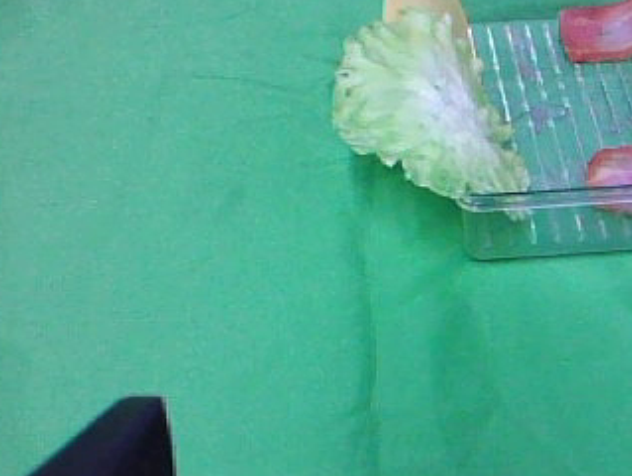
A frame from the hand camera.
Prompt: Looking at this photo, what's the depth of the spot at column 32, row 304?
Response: ~45.2 centimetres

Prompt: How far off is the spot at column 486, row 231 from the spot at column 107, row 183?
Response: ~19.0 centimetres

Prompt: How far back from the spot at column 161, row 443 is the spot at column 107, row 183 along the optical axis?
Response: ~37.8 centimetres

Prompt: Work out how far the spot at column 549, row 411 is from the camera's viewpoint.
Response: ~39.5 centimetres

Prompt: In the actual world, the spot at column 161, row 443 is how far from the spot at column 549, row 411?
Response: ~30.2 centimetres

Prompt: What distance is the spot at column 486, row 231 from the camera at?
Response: ~43.9 centimetres

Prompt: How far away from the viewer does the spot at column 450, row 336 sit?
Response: ~42.1 centimetres

